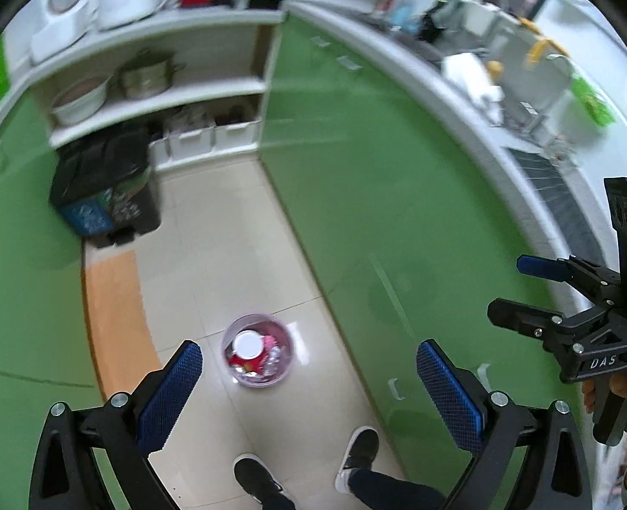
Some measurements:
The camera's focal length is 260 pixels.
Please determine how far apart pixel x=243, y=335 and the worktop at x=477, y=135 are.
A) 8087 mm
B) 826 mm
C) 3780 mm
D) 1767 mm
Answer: B
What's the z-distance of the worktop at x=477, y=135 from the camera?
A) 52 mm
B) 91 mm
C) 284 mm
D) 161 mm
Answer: C
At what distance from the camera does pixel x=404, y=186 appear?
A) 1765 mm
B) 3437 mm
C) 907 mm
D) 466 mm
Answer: D
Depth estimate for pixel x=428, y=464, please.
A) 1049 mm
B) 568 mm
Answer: B
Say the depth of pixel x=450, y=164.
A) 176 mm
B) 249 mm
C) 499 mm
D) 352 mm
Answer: D
